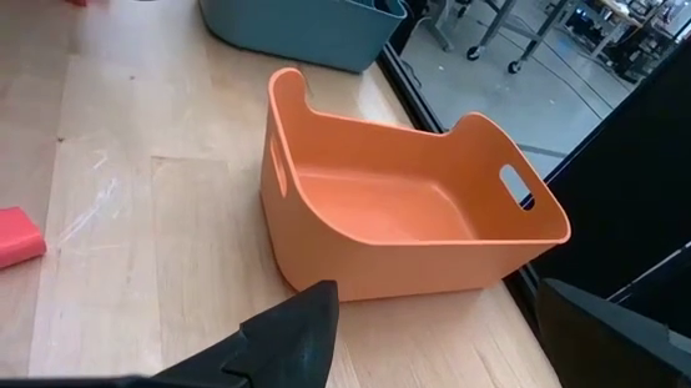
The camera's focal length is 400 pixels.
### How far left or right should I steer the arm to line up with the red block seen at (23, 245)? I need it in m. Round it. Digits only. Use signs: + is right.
-0.18

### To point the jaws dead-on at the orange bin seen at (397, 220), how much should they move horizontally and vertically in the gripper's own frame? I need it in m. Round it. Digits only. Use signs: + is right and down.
(-0.01, 0.05)

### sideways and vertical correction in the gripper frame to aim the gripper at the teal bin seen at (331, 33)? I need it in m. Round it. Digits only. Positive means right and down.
(-0.08, -0.10)

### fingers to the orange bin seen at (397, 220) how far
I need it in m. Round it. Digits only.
0.22

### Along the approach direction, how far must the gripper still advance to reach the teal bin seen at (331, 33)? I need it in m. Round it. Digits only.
0.35

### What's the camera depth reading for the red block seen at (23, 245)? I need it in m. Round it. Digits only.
0.18

